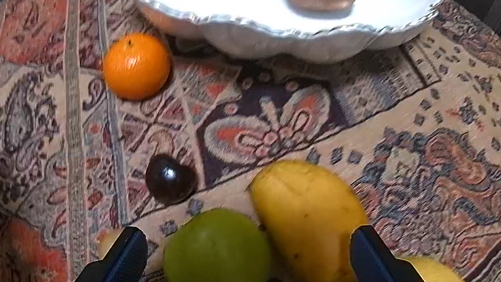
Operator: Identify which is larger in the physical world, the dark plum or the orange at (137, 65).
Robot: The orange.
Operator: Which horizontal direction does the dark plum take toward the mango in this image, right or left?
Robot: Right.
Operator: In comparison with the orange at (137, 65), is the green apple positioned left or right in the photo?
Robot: Right.
